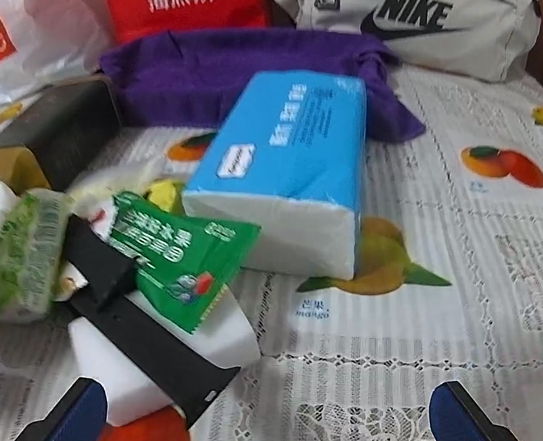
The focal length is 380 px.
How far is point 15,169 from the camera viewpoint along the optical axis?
0.879 feet

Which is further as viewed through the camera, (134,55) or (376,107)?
(134,55)

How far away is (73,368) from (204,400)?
0.307 feet

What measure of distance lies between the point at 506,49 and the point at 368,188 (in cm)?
35.6

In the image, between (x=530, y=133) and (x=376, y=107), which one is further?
(x=530, y=133)

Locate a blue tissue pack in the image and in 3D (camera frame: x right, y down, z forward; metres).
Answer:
[292,154], at (0.011, -0.035, 0.199)

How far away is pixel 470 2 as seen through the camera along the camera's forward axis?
0.380 m

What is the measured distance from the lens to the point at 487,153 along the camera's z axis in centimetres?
30.0

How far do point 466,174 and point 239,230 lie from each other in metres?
0.203

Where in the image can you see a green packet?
(181, 248)

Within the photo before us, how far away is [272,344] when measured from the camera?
182mm

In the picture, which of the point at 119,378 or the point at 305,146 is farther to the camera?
the point at 305,146

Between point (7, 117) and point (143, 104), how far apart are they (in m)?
0.297

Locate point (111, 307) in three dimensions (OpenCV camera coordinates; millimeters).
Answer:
(-75, 39, 165)

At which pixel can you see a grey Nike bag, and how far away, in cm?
(409, 5), 39.8 cm

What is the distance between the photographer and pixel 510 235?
22.7 cm

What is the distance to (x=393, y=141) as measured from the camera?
311mm

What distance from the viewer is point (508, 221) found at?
237 millimetres

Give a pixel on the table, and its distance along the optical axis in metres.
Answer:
(537, 286), 0.194 metres

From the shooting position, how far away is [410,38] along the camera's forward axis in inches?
16.61

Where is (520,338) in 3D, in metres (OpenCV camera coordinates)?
(0.139, 0.060, 0.171)
